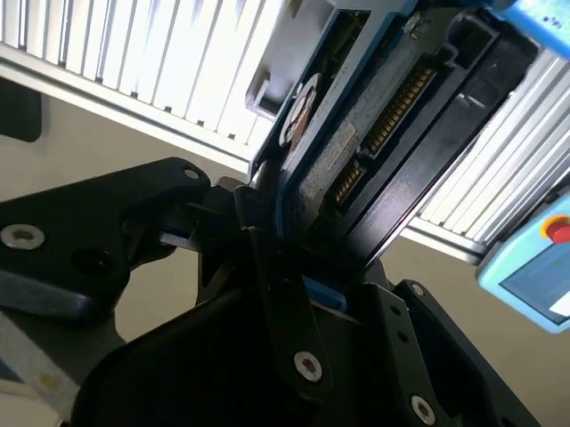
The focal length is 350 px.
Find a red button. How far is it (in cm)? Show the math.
Pixel: (558, 230)
Endpoints: (557, 220), (557, 243)
Size in pixels = 243 − 220 = 23 px
Real size ≈ 2.9 cm
Distance from the camera = focal length × real size / size in pixels = 350 × 2.9 / 23 = 44.1 cm
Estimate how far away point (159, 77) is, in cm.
39.7
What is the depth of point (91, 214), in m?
0.077
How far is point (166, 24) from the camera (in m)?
0.367
